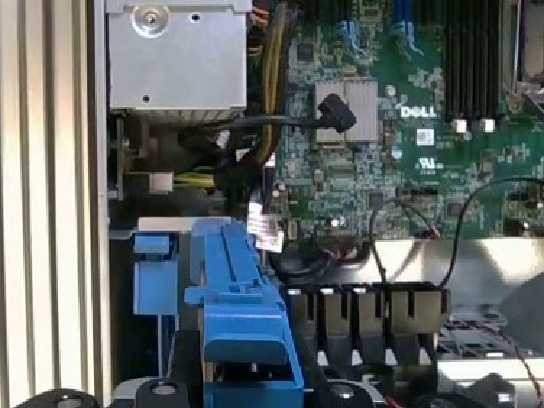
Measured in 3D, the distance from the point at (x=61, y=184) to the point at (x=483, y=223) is 31.8 centimetres.
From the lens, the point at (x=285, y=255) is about 42.5 centimetres away.
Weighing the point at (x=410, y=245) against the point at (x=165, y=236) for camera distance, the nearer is the point at (x=165, y=236).
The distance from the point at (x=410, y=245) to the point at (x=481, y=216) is 5.6 centimetres.
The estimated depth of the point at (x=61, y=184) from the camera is 41.2 centimetres.
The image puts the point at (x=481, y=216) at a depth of 44.7 centimetres.
